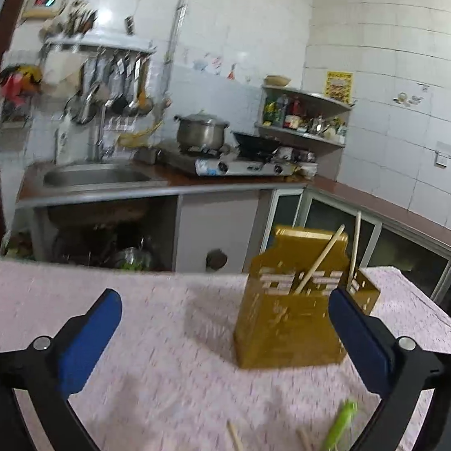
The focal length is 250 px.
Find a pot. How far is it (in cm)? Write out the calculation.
Pixel: (202, 130)
Edge pixels: (178, 128), (224, 132)
Span in pixels = sqrt((224 - 178)^2 + (132 - 128)^2) = 46 px
True span ≈ 22.8 cm
Depth = focal length * true span / span in pixels = 250 * 22.8 / 46 = 123.9 cm
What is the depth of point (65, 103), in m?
0.990
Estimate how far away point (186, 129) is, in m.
1.161
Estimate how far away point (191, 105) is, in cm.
146.7
